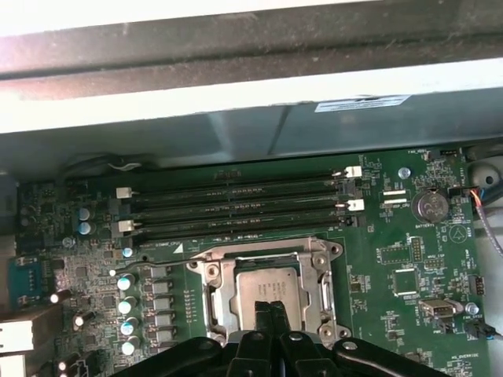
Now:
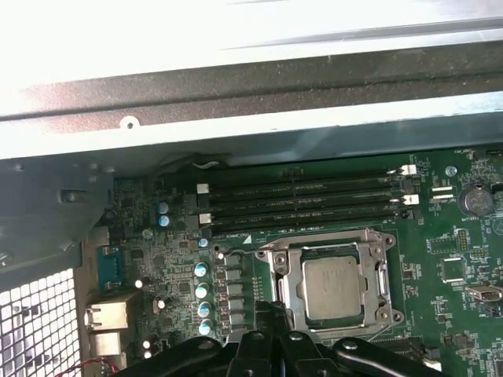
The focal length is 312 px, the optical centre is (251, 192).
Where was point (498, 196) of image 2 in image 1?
[455, 201]
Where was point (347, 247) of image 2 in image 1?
[288, 257]
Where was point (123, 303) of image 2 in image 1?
[29, 321]
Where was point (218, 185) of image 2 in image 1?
[146, 189]
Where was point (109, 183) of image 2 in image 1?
[8, 188]
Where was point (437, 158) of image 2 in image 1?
[389, 158]
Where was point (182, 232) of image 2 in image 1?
[108, 240]
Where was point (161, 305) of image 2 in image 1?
[78, 322]
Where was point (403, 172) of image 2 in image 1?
[347, 174]
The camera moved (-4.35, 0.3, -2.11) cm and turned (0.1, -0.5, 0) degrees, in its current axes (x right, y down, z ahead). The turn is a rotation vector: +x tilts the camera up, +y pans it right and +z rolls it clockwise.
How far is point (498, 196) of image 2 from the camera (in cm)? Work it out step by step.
In image 1: (455, 201)
Lens distortion: small
Corrected for the turn = (455, 201) rotated by (-0.1, 0.5, 0) degrees = (459, 202)
Parallax in x = 459 − 498 = -39 px
Pixels from centre = 459 − 251 = 208 px
Depth = (focal length × move right − pixels from centre × move ahead) ÷ parallax = (312 × (-4.35) − 208 × (-2.11)) ÷ (-39) = (-1357.2 − (-438.88)) ÷ (-39) = -918.32 ÷ (-39) = 23.5 cm
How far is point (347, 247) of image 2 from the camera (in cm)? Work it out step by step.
In image 1: (288, 257)
Lens distortion: small
Corrected for the turn = (288, 257) rotated by (-0.1, 0.5, 0) degrees = (291, 258)
Parallax in x = 291 − 347 = -56 px
Pixels from centre = 291 − 251 = 40 px
Depth = (focal length × move right − pixels from centre × move ahead) ÷ parallax = (312 × (-4.35) − 40 × (-2.11)) ÷ (-56) = (-1357.2 − (-84.4)) ÷ (-56) = -1272.8 ÷ (-56) = 22.7 cm
